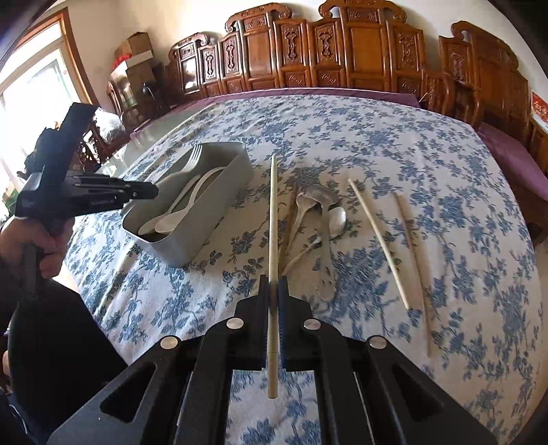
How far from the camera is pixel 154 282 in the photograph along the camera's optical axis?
0.242 meters

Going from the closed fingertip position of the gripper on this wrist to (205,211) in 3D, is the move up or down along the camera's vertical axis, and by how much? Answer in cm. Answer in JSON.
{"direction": "up", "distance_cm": 6.1}

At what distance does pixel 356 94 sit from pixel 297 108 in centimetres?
61.0

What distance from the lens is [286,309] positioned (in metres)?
0.091

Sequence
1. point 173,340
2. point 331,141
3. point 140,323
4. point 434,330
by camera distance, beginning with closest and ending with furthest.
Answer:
1. point 173,340
2. point 434,330
3. point 140,323
4. point 331,141

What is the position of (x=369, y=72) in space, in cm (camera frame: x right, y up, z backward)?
(55.5, 91.1, -85.9)

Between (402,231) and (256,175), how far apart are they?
0.782ft

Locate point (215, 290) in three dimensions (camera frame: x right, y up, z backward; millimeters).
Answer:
(-63, -66, -220)

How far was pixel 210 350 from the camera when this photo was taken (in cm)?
6.4

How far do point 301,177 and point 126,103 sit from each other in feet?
6.992

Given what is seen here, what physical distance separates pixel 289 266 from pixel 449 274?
0.185m

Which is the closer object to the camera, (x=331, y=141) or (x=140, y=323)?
(x=140, y=323)

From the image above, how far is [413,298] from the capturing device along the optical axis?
0.551 feet

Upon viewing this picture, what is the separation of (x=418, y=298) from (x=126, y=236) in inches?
17.10

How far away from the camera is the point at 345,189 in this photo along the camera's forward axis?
0.915ft

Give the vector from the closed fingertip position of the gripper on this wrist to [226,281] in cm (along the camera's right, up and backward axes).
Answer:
(-5.1, -1.9, -9.5)

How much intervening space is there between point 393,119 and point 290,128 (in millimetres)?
266

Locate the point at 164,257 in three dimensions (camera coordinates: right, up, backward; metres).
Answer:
(-0.132, -0.032, -0.232)

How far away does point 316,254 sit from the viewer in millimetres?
225

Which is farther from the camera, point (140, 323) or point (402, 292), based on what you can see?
point (140, 323)

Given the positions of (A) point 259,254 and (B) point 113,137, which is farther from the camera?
(B) point 113,137

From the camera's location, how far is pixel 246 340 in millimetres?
74

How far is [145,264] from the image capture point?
264 millimetres

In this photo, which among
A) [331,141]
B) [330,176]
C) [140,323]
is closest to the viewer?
[140,323]

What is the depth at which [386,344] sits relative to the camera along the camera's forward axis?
0.063m

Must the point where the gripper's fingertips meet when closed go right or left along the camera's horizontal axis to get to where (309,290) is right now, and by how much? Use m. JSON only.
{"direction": "right", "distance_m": 0.035}

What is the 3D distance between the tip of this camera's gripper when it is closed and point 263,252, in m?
0.111
